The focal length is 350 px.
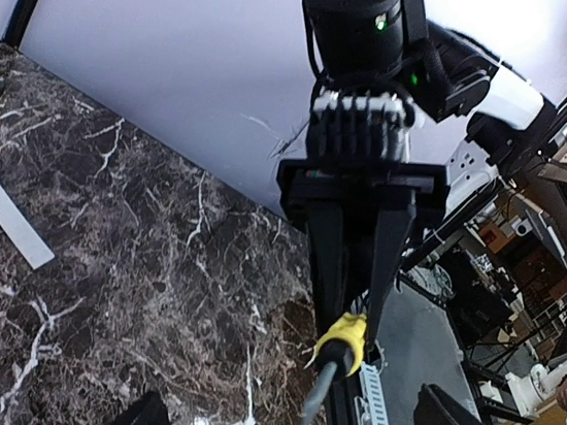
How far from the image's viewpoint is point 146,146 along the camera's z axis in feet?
1.791

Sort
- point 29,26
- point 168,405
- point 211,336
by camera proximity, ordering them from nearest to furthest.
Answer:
point 168,405
point 211,336
point 29,26

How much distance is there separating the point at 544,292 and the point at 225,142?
4.917 meters

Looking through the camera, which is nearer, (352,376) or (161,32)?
(352,376)

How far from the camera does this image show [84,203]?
1.228ft

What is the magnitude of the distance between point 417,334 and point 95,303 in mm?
659

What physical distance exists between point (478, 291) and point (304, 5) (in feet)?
11.980

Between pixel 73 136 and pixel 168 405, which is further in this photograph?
pixel 73 136

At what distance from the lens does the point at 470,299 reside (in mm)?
3177

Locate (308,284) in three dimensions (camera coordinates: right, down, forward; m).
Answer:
(0.042, 0.119, 0.578)

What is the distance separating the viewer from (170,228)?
45.3cm

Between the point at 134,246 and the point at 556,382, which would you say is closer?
the point at 134,246

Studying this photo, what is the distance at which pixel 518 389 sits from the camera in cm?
79.1

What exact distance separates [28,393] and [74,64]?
23.31 inches

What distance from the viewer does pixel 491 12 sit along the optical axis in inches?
20.66

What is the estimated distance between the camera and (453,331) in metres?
0.871

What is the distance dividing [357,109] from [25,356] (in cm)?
29.6

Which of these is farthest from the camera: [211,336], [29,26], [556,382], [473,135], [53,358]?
[556,382]

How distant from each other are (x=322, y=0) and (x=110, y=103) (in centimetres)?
56.7

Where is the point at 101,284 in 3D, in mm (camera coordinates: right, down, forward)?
(-185, 72, 322)

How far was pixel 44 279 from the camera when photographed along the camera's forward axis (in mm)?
277

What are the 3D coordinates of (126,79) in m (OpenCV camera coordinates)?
(-0.294, -0.249, 0.588)

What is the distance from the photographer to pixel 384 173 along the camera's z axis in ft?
0.623
